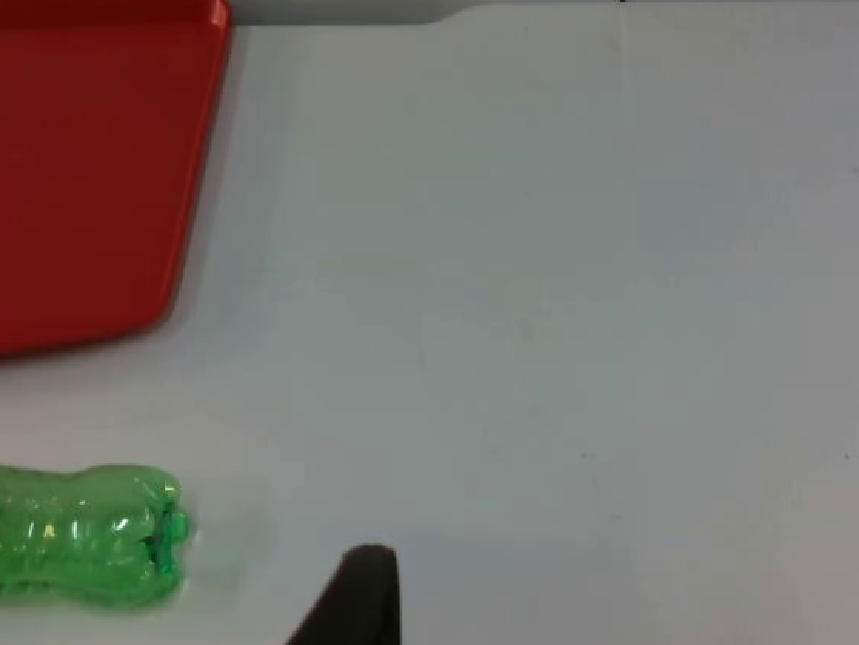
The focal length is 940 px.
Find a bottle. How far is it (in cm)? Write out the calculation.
Location: (93, 534)
Edge pixels: (65, 595), (69, 473)
Size in pixels = sqrt((69 - 65)**2 + (595 - 473)**2) = 122 px
True size ~ 5.3 cm
Depth = focal length * true size / size in pixels = 940 * 5.3 / 122 = 40.8 cm
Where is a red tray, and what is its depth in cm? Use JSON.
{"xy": [86, 73], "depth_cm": 68.9}
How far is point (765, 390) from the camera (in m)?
0.480
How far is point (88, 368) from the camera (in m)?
0.511
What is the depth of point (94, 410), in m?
0.492
